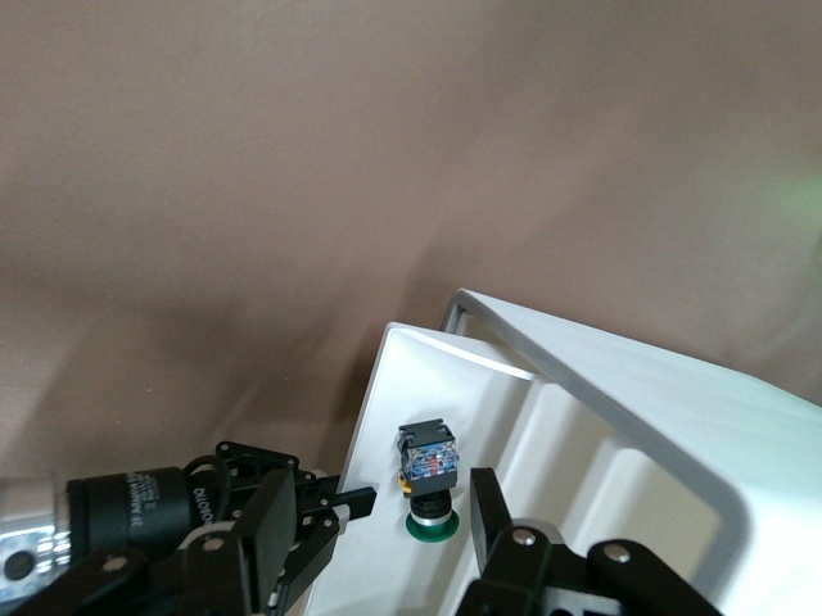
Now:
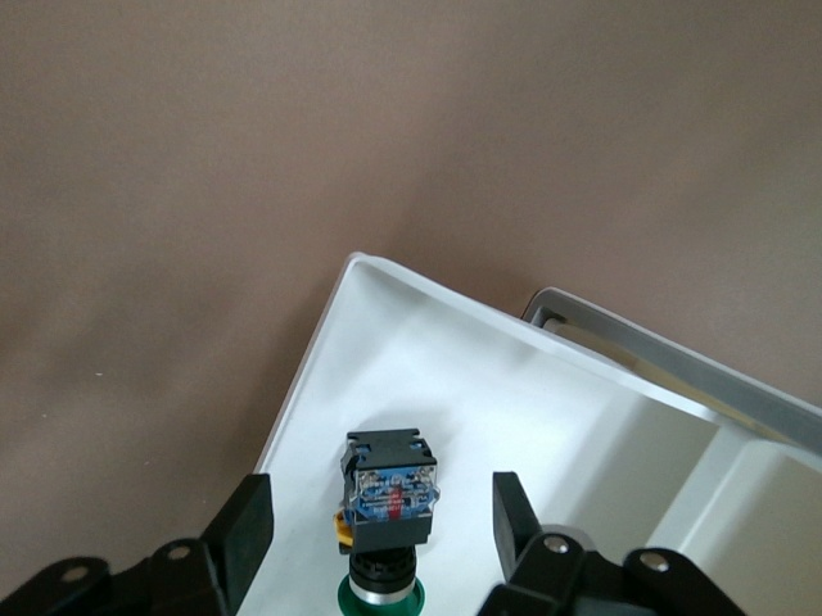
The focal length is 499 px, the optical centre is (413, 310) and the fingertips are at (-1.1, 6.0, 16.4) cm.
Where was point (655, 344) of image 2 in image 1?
[505, 325]
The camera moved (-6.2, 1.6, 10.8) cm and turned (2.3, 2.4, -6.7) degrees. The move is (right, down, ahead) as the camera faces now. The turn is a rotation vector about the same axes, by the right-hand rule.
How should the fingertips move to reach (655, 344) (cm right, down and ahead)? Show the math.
Same point in image 1: (505, 325)
Lens distortion: small
Corrected for the turn = (505, 325) rotated by (-2.3, -2.4, 6.7) degrees = (480, 354)
Parallax in x = 480 − 655 = -175 px
Pixels from centre = 480 − 413 = 67 px
Depth = (focal length × move right − pixels from centre × move ahead) / parallax = (499 × (-6.2) − 67 × 10.8) / (-175) = (-3093.8 − 723.6) / (-175) = -3817.4 / (-175) = 21.8 cm
Right of the camera = (x − centre x) × depth / focal length = (655 − 413) × 21.8 / 499 = 10.6 cm
Down from the camera = (y − centre y) × depth / focal length = (344 − 310) × 21.8 / 499 = 1.5 cm
From the fingertips = (right, down, depth) − fingertips = (10.6, 1.5, 21.8) − (-1.1, 6.0, 16.4) = (11.7, -4.5, 5.4) cm
Is that point where the fingertips would close? no
